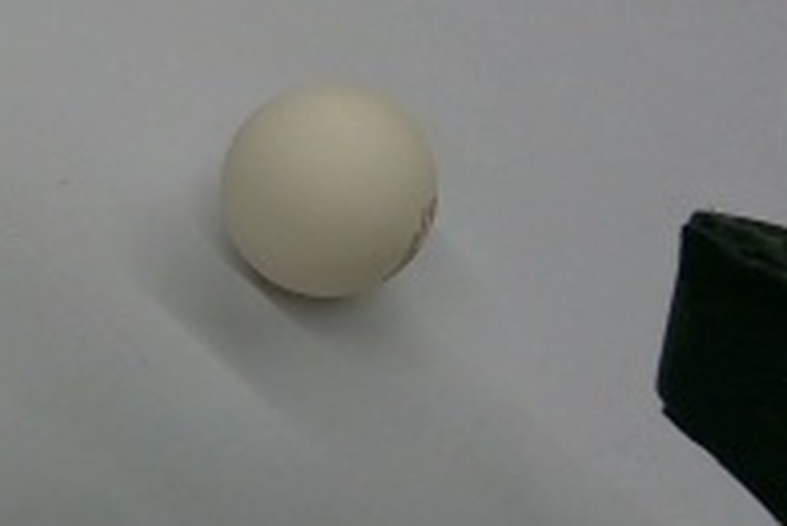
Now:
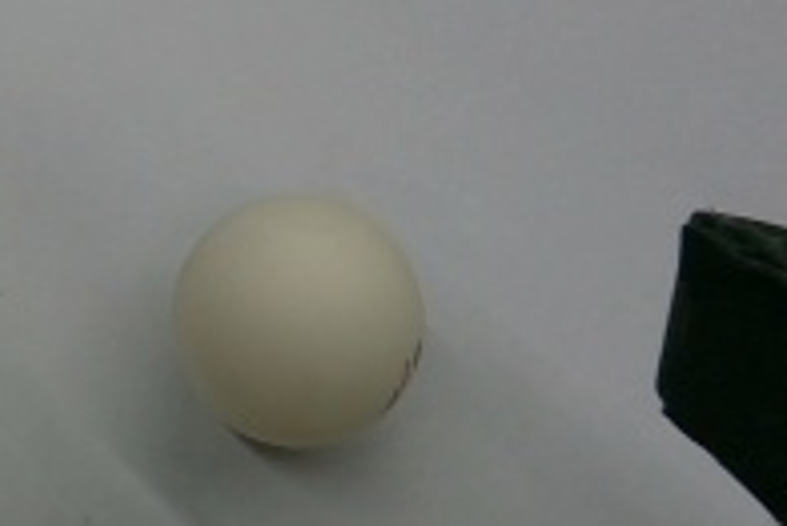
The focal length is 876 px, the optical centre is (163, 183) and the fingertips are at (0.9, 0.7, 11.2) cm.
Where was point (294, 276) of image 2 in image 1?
[326, 148]
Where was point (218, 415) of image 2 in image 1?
[256, 270]
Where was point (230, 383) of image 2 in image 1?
[268, 240]
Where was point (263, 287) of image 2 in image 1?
[299, 157]
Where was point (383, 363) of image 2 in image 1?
[404, 217]
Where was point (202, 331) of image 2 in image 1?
[244, 195]
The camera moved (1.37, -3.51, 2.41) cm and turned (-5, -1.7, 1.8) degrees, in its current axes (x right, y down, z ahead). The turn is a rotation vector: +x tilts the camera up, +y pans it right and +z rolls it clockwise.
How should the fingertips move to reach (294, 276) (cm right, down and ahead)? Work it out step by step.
In image 1: (326, 148)
Lens distortion: small
Without the rotation = (326, 148) rotated by (5, 1.7, -1.8) degrees = (352, 65)
Disparity in y = 65 - 276 = -211 px
Pixels from centre = 65 - 183 = -118 px
Depth = (focal length · move down - pixels from centre · move ahead) / disparity = (876 · (-3.51) - (-118) · 2.41) / (-211) = (-3074.76 - (-284.38)) / (-211) = -2790.38 / (-211) = 13.2 cm
Right of the camera = (x - centre x) · depth / focal length = (294 - 163) · 13.2 / 876 = 2.0 cm
Down from the camera = (y - centre y) · depth / focal length = (276 - 183) · 13.2 / 876 = 1.4 cm
From the fingertips = (right, down, depth) - fingertips = (2.0, 1.4, 13.2) - (0.9, 0.7, 11.2) = (1.1, 0.7, 2.0) cm
If I closed now, would that point be between the fingertips? no
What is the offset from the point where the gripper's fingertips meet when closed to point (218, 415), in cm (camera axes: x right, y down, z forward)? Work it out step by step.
In image 1: (256, 270)
Lens distortion: small
Without the rotation = (256, 270) rotated by (5, 1.7, -1.8) degrees = (283, 190)
Disparity in y = 190 - 415 = -225 px
Pixels from centre = 190 - 183 = 7 px
Depth = (focal length · move down - pixels from centre · move ahead) / disparity = (876 · (-3.51) - 7 · 2.41) / (-225) = (-3074.76 - 16.87) / (-225) = -3091.63 / (-225) = 13.7 cm
Right of the camera = (x - centre x) · depth / focal length = (218 - 163) · 13.7 / 876 = 0.9 cm
Down from the camera = (y - centre y) · depth / focal length = (415 - 183) · 13.7 / 876 = 3.6 cm
From the fingertips = (right, down, depth) - fingertips = (0.9, 3.6, 13.7) - (0.9, 0.7, 11.2) = (0.0, 2.9, 2.5) cm
If I closed now, would that point be between the fingertips? no
